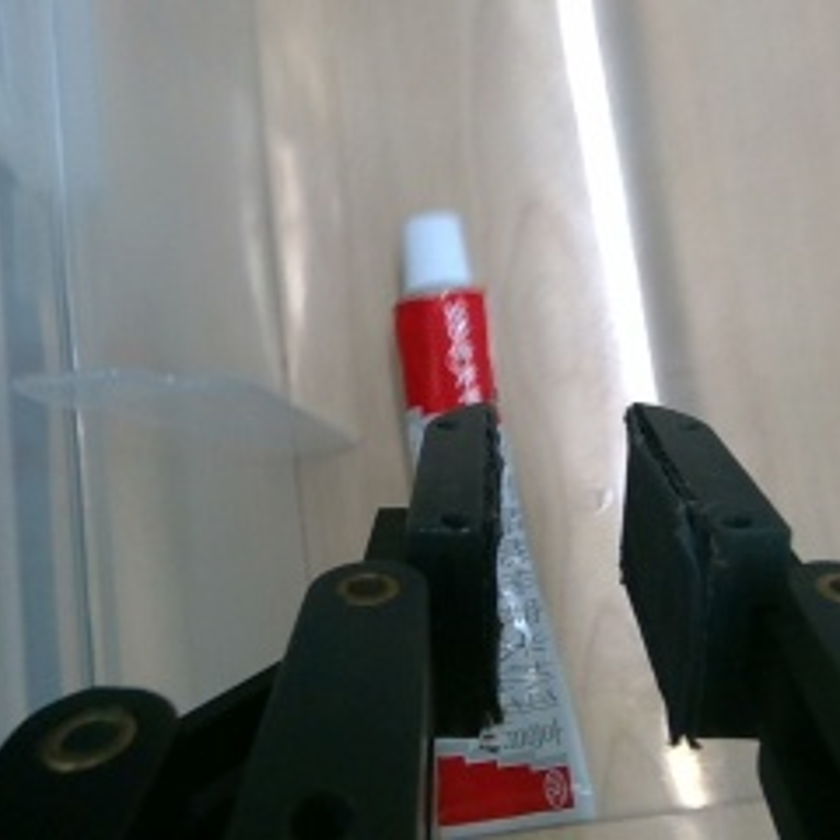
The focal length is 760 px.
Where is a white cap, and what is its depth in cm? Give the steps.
Position in the image: (439, 271)
Edges: (427, 215), (438, 288)
Size in pixels = sqrt((438 - 427)^2 + (288 - 215)^2) = 74 px
Physical size: about 1.8 cm
Depth = focal length * physical size / size in pixels = 760 * 1.8 / 74 = 18.5 cm
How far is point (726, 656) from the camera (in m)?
0.078
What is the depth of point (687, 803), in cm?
17.2
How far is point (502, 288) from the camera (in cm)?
18.6
